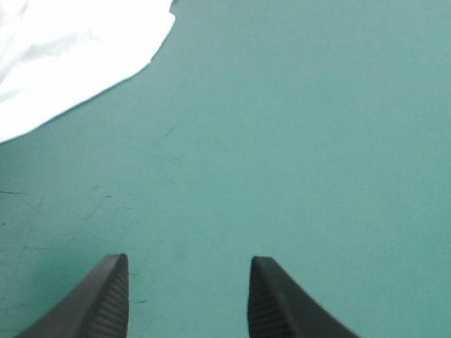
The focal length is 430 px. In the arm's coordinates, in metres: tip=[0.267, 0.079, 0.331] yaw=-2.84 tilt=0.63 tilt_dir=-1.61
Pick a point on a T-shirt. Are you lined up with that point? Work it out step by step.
T-shirt: at (37, 63)
Spot straight below the gripper: (111, 276)
Gap right in the image ≈ -0.073 m
Gap up in the image ≈ 0.173 m
Image right, in the arm's axes = (cos(yaw), sin(yaw)) = (cos(-2.84), sin(-2.84)) = (-0.955, -0.297)
Image up, in the arm's axes = (-sin(yaw), cos(yaw)) = (0.297, -0.955)
Move = gap right × image right + gap up × image up = -0.073 × (-0.955, -0.297) + 0.173 × (0.297, -0.955) = (0.121, -0.144) m
Target = tip + move = (0.267, 0.079) + (0.121, -0.144) = (0.388, -0.065) m
Length of the move = √(0.121² + (-0.144)²) = 0.188 m
Lined up (within 0.02 m)? 0.188 ≥ 0.02, so no
